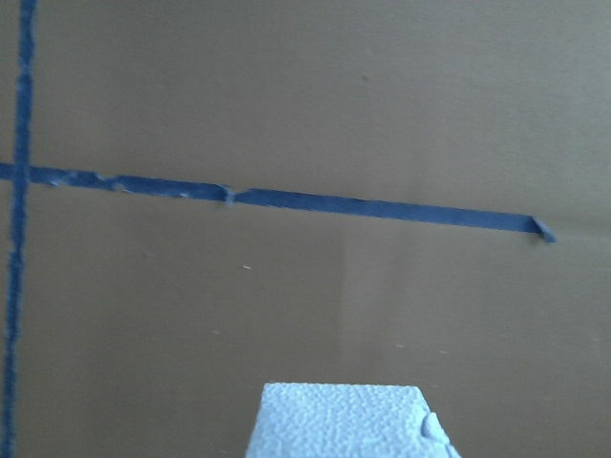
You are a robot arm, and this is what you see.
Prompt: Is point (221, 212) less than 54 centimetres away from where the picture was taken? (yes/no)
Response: yes

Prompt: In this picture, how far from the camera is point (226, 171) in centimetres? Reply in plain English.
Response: Point (226, 171) has a depth from the camera of 26.4 centimetres.

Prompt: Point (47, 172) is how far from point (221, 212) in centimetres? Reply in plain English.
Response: As the crow flies, point (221, 212) to point (47, 172) is 10.9 centimetres.

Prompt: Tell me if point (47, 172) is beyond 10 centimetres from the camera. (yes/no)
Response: yes

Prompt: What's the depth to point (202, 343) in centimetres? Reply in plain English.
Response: From the look of it, point (202, 343) is 27.0 centimetres from the camera.

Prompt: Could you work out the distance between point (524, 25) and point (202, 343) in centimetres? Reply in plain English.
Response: Between point (524, 25) and point (202, 343), the distance is 26.9 centimetres.

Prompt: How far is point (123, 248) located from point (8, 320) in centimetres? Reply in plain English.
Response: Going straight from point (123, 248) to point (8, 320) covers 8.6 centimetres.

